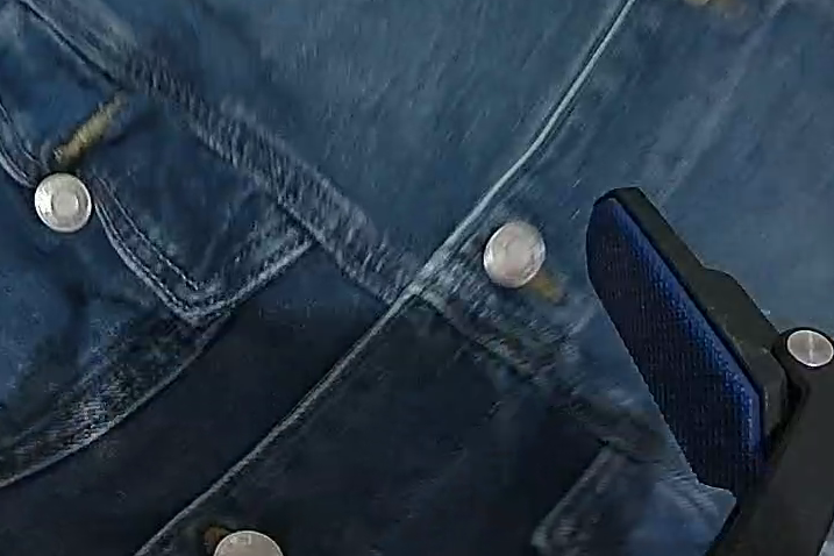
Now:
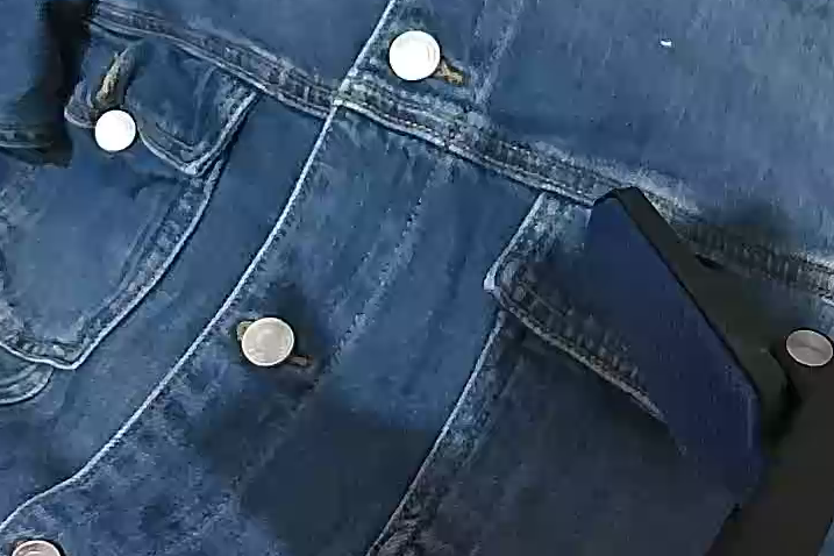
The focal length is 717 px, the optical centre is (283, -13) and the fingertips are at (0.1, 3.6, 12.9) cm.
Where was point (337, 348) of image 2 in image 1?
out of view
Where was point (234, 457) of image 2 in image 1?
out of view
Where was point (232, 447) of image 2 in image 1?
out of view
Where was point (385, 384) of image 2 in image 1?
out of view
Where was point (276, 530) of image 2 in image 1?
out of view
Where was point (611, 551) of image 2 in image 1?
out of view
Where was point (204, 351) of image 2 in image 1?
[162, 555]
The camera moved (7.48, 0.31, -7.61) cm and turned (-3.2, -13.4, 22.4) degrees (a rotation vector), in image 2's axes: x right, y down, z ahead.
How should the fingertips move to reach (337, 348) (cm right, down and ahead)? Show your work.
Match in image 1: out of view, so can't triangulate
Depth by eye ≈ 19.4 cm
Right of the camera ≈ 1.6 cm
Down from the camera ≈ 10.8 cm
Offset = (right, down, depth) − fingertips = (1.6, 10.8, 19.4) − (0.1, 3.6, 12.9) = (1.5, 7.2, 6.5) cm
Is that point where the fingertips would close? no
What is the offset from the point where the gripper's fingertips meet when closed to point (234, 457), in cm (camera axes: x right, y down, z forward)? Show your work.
Match in image 1: out of view, so can't triangulate
Depth by eye ≈ 17.3 cm
Right of the camera ≈ -1.4 cm
Down from the camera ≈ 13.5 cm
Offset = (right, down, depth) − fingertips = (-1.4, 13.5, 17.3) − (0.1, 3.6, 12.9) = (-1.5, 9.9, 4.4) cm
Is that point where the fingertips would close? no
